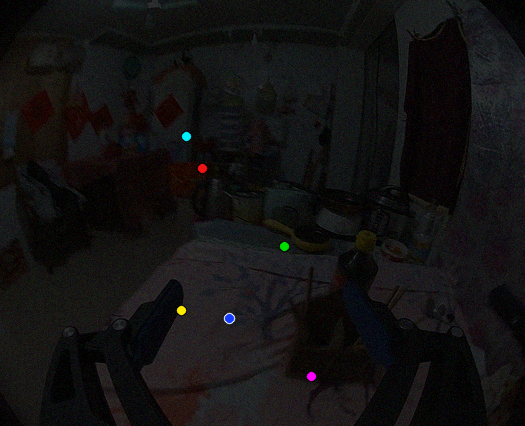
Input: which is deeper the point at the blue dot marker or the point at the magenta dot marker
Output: the point at the blue dot marker
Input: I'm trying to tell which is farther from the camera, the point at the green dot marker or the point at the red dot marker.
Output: the point at the red dot marker
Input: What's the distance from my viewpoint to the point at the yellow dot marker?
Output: 432 mm
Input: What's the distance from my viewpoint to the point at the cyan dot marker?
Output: 2177 mm
